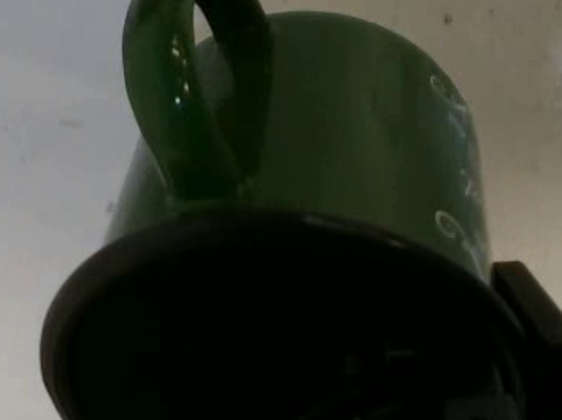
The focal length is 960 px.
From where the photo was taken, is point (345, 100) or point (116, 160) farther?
point (116, 160)

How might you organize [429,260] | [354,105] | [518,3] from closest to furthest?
[429,260]
[354,105]
[518,3]

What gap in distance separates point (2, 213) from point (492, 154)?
0.17 m

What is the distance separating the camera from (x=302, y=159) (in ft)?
0.47

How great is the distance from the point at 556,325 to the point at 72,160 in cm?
20.7

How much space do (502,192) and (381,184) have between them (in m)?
0.16

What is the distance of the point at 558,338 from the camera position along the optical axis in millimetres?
144

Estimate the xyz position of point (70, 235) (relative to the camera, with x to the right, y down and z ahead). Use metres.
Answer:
(-0.072, 0.009, 0.333)

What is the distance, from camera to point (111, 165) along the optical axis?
31.7 cm

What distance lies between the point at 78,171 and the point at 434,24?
0.13 metres

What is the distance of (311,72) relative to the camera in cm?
16.4

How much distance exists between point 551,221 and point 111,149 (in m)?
0.14

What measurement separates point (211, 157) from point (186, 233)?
0.44 inches

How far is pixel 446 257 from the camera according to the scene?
140 millimetres

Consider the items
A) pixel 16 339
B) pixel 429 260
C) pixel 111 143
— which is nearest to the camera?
pixel 429 260

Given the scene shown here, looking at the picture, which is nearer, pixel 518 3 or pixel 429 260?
pixel 429 260

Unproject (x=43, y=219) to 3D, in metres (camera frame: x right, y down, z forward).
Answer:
(-0.081, 0.003, 0.333)

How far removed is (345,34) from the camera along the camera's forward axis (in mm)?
177

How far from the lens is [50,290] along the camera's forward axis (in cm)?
34.6

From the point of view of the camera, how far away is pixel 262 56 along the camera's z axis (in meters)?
0.17

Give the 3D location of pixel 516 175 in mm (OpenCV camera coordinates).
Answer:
(71, -10, 287)

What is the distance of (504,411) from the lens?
0.368ft

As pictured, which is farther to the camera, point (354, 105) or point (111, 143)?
point (111, 143)
